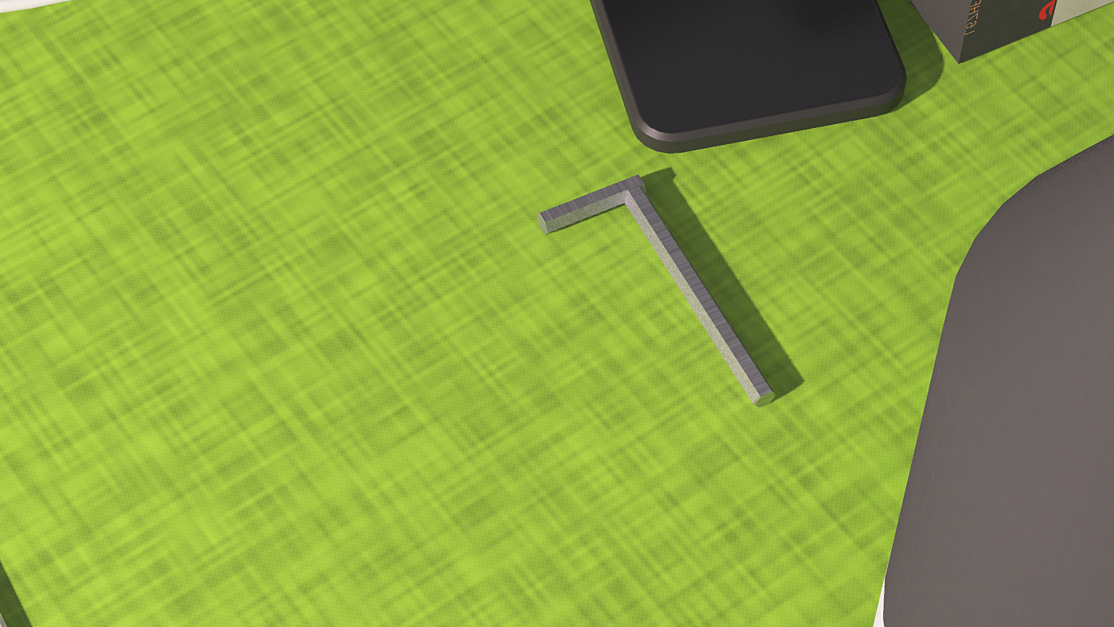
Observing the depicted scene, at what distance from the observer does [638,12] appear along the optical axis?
69.8 cm

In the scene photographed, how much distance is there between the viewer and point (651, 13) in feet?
2.29

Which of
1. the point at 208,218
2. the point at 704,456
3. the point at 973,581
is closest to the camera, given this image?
the point at 973,581

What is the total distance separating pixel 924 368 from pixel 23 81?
0.26 metres

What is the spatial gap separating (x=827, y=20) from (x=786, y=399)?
0.392 ft

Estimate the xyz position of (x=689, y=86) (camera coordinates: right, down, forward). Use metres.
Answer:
(0.036, -0.061, 0.683)

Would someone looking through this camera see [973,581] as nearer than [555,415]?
Yes

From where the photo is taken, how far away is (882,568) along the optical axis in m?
0.61

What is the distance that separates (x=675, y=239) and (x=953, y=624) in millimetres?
285

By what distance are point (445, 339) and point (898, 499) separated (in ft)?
0.40

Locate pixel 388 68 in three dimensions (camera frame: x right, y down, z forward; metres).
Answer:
(-0.046, -0.067, 0.697)

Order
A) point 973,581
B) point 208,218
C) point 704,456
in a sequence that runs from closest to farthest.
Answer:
point 973,581 < point 704,456 < point 208,218

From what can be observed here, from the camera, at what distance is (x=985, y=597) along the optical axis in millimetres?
369

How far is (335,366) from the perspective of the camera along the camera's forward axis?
0.64 meters

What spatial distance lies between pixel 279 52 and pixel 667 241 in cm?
12.5

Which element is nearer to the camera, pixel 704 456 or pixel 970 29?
pixel 704 456

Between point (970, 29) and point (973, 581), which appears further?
point (970, 29)

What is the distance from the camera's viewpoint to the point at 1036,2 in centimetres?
69.3

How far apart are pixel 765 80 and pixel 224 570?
0.20 m

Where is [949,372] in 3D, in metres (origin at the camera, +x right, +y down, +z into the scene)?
(0.056, 0.008, 0.361)

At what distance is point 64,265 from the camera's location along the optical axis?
0.66 meters

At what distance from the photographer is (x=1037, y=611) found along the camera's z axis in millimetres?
358

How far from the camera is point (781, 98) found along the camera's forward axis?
26.82 inches
